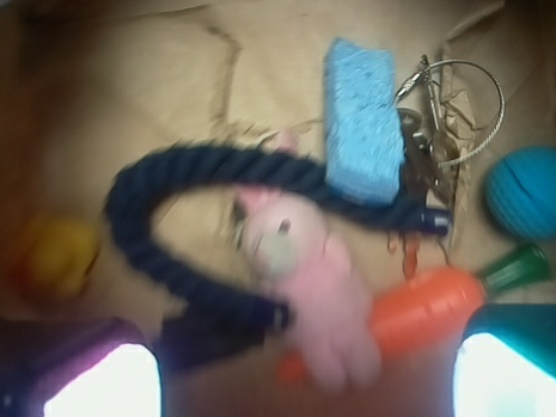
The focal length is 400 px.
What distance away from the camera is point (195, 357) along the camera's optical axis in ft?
0.552

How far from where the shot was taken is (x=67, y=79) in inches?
6.85

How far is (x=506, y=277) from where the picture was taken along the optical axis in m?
0.161

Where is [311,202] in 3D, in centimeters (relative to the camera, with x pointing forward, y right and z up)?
(16.0, 1.3, 0.2)

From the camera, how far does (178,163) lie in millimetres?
161

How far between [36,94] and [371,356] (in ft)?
0.587

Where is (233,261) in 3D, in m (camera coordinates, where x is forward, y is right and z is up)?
(0.172, -0.019, -0.023)

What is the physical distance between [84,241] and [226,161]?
0.234 ft

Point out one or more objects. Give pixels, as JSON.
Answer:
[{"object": "blue sponge", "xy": [360, 120]}]

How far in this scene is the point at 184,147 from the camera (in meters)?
0.162

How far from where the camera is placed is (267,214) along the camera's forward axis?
0.156 meters

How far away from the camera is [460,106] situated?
0.566 ft

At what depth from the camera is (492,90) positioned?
6.77 inches

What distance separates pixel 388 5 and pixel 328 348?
0.153m

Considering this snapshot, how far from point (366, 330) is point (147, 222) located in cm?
10.1
